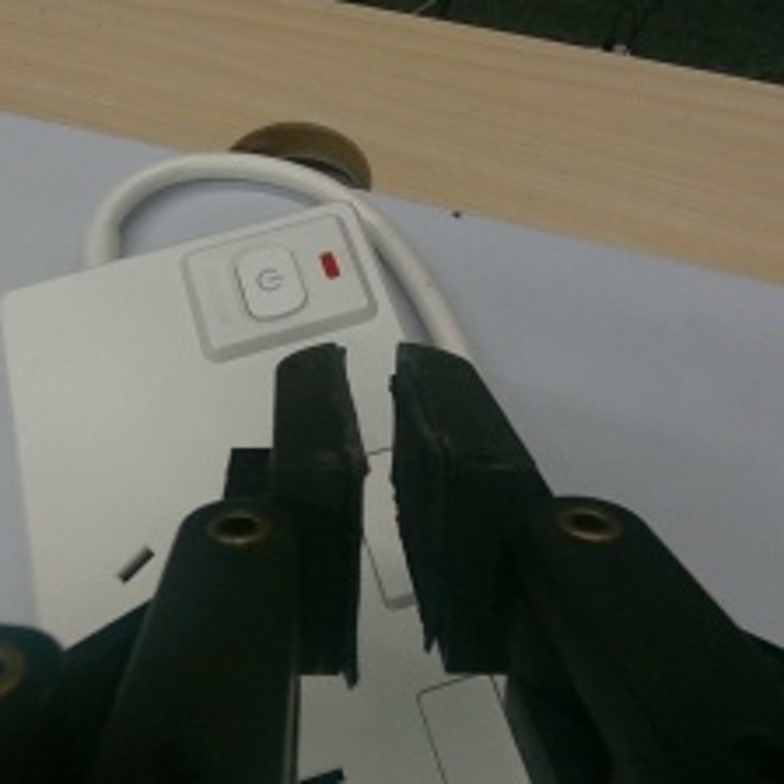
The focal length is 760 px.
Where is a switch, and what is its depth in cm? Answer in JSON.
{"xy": [271, 285], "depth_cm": 16.7}
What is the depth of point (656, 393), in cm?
18.0
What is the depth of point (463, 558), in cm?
7.6
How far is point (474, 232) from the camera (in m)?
0.201
